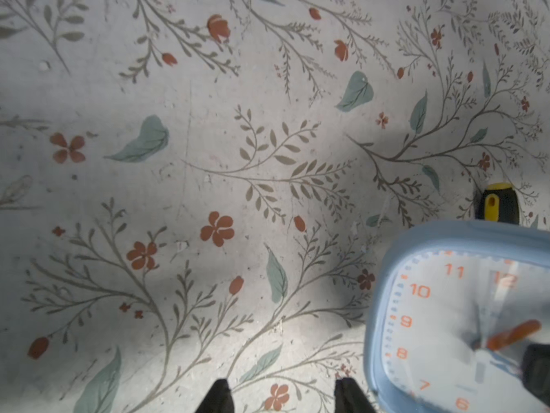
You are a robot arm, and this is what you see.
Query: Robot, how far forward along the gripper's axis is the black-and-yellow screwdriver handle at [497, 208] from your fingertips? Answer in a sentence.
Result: The axial distance from the jaws to the black-and-yellow screwdriver handle at [497, 208] is 14.1 centimetres.
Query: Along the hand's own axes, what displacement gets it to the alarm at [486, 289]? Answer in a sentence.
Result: The TCP reaches the alarm at [486, 289] after a tool-frame translation of 7.7 centimetres to the right, 2.5 centimetres up and 2.1 centimetres forward.
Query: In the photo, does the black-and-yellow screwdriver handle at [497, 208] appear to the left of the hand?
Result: No.
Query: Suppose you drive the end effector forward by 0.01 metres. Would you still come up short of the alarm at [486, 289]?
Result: Yes.
